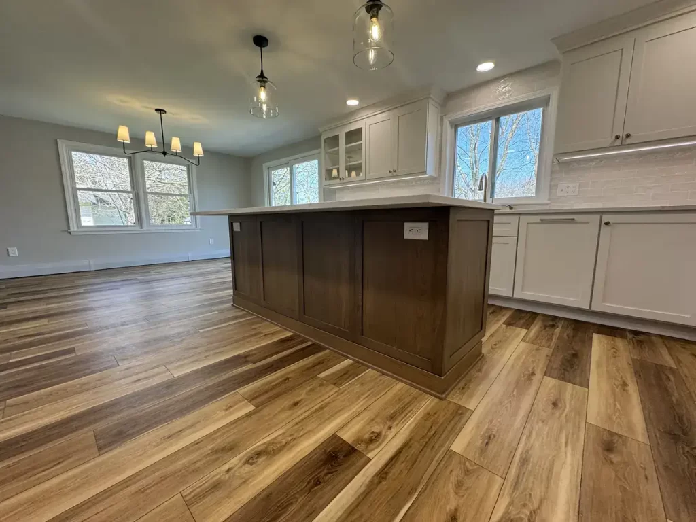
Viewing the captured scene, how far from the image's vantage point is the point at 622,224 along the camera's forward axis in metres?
2.03

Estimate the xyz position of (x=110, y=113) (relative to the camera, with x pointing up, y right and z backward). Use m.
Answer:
(2.05, -3.31, -3.88)

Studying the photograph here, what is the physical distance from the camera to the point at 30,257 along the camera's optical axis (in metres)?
4.19

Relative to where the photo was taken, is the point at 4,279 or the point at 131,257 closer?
the point at 4,279

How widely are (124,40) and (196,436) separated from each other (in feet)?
10.1

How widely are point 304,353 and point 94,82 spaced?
372 cm

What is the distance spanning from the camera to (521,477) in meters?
0.88

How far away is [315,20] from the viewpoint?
2117 millimetres

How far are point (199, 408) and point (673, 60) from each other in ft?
11.9

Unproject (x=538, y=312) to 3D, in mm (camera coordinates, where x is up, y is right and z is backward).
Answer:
(-465, 1729, -2523)

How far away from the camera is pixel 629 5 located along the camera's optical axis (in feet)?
6.37

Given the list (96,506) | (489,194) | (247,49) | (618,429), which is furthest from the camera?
(489,194)

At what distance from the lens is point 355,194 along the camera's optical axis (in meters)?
4.30

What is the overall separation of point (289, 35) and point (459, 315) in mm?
2519

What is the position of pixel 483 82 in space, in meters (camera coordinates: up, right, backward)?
(1.93, 1.46, -3.00)

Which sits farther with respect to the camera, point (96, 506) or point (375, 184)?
point (375, 184)

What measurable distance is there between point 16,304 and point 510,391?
426 cm

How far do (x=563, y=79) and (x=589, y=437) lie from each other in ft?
8.92

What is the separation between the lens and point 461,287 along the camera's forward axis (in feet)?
4.43

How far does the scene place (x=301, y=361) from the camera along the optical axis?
1.62 m

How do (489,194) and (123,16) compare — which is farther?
(489,194)

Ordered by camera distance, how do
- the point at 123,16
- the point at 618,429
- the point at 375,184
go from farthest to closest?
the point at 375,184 → the point at 123,16 → the point at 618,429

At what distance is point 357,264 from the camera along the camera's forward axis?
5.02ft
